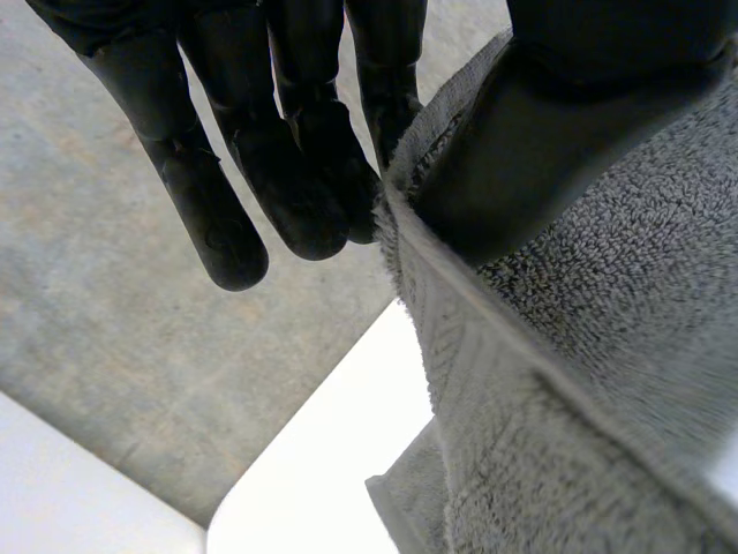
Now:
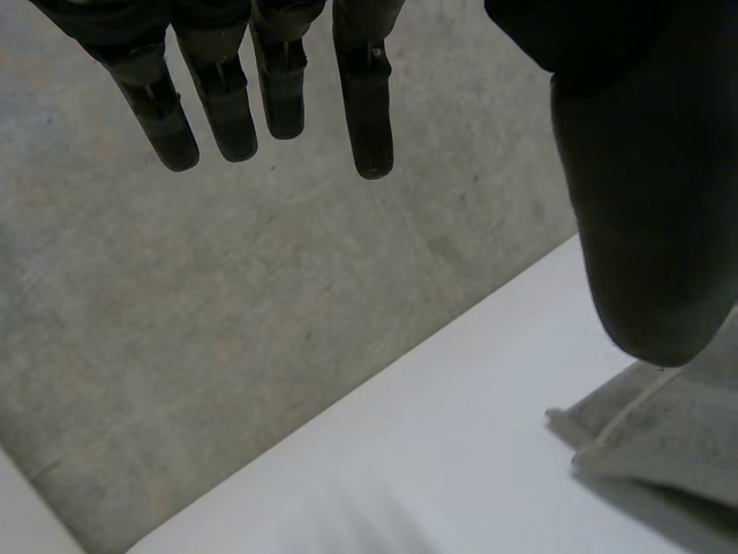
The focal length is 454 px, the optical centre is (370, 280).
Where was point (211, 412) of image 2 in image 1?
[255, 370]
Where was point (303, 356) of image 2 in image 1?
[323, 298]
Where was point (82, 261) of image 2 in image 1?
[94, 264]
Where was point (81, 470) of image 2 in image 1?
[156, 448]
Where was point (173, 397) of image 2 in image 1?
[217, 365]
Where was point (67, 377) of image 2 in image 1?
[117, 373]
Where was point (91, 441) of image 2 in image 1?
[157, 422]
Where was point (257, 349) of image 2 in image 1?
[280, 302]
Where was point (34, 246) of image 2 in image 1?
[45, 261]
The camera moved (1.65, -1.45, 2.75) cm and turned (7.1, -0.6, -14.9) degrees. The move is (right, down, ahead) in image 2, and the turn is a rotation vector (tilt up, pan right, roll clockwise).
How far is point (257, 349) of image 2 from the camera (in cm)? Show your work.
Same point in image 1: (280, 302)
Lens distortion: small
Corrected for the turn = (280, 302) rotated by (-7.1, 0.6, 14.9) degrees = (274, 335)
Disparity in x = 274 - 257 = 17 px
Pixels from centre = 274 - 370 = -96 px
Depth = (focal length · move right - pixels from centre · move ahead) / disparity = (454 · 1.65 - (-96) · 2.75) / 17 = (749.1 - (-264)) / 17 = 1013.1 / 17 = 59.6 cm
